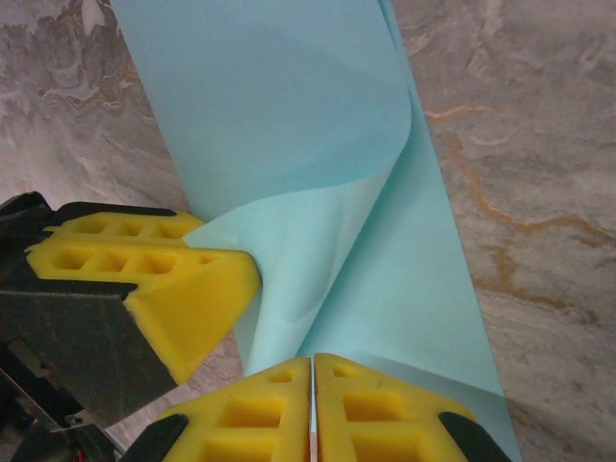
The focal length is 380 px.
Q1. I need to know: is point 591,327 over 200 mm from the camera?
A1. No

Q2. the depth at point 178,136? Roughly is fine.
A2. 144 mm or so.

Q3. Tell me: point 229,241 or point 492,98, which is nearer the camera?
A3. Point 492,98 sits closer.

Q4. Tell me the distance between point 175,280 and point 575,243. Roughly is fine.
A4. ~93 mm

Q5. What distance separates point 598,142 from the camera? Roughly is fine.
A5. About 63 mm from the camera.

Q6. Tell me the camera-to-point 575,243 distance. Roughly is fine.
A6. About 69 mm from the camera.

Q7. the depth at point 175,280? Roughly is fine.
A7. Looks like 102 mm.

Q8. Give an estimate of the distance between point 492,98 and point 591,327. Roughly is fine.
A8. The distance is about 48 mm.

